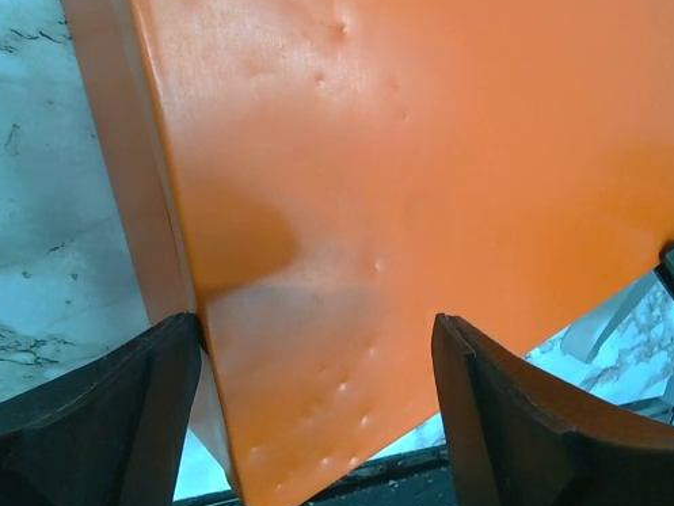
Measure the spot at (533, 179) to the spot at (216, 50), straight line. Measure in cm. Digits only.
14.1
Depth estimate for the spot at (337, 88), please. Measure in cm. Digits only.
14.5
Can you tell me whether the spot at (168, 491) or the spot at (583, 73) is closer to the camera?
spot at (168, 491)
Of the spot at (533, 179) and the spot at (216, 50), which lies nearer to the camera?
spot at (216, 50)
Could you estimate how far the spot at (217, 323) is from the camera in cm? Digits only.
14.6
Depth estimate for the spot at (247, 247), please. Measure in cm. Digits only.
14.4
